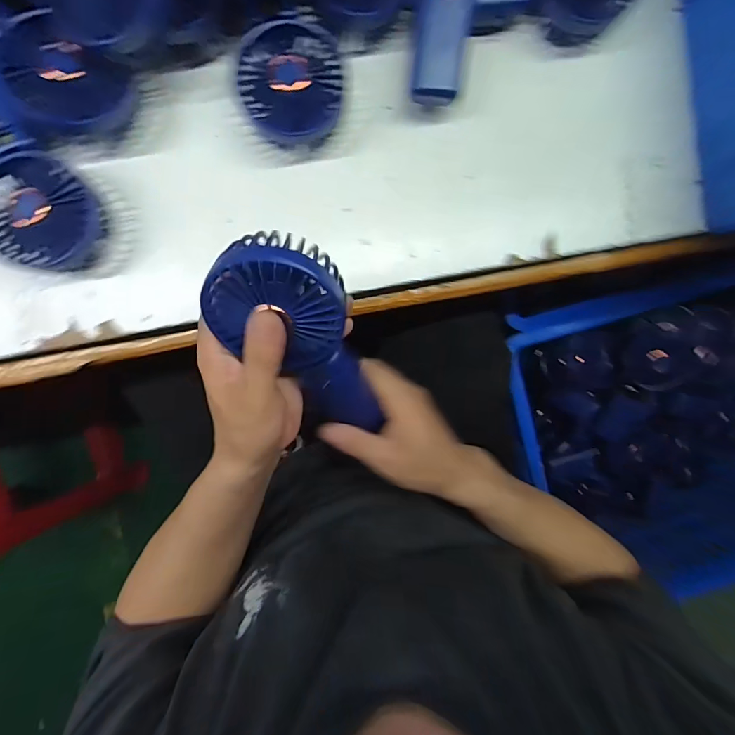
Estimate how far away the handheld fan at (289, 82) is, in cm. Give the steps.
Opposite edges: (289, 13), (290, 150)
Actual span: about 10.8 cm
Span in the image = sqrt((290 - 289)^2 + (150 - 13)^2) = 137 px
Focal length: about 410 px
Distance from the camera = focal length * actual span / span in the image = 410 * 10.8 / 137 = 32.3 cm
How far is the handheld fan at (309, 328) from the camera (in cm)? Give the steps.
Opposite edges: (212, 264), (385, 421)
Actual span: about 15.6 cm
Span in the image = sqrt((385 - 212)^2 + (421 - 264)^2) = 234 px
Distance from the camera = focal length * actual span / span in the image = 410 * 15.6 / 234 = 27.3 cm
